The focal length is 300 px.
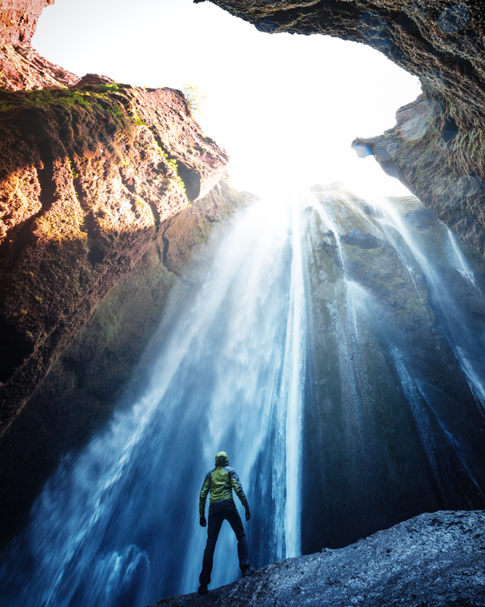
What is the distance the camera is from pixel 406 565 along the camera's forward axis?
11.5 feet

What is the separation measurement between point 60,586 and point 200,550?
3.35m

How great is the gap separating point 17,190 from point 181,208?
5637 millimetres

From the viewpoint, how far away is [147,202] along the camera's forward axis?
857cm

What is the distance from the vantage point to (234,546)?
8.88m

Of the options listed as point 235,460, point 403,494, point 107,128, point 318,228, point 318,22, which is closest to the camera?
point 318,22

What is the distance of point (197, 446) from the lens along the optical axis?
10.8 m

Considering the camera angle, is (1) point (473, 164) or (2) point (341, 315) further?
(2) point (341, 315)

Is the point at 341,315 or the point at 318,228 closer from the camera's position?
the point at 341,315

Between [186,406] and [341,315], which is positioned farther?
[341,315]

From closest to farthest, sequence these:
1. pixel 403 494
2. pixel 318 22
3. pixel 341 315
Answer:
1. pixel 318 22
2. pixel 403 494
3. pixel 341 315

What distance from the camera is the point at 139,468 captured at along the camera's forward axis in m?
9.92

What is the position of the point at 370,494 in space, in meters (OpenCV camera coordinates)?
(4.01, 5.90, 9.10)

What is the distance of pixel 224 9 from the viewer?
455cm

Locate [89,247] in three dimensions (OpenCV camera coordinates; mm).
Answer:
(-3273, -1239, 6638)

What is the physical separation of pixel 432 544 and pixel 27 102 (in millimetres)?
9866

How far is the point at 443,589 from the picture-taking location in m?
2.62

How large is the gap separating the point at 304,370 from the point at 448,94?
10.4 meters

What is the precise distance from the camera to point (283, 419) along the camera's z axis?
11555mm

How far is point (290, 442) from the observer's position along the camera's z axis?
1090cm

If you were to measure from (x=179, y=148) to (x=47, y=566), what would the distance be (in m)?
12.1

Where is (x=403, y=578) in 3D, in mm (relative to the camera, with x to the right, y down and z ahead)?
(1758, 2976, 3191)

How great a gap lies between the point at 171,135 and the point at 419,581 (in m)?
11.7
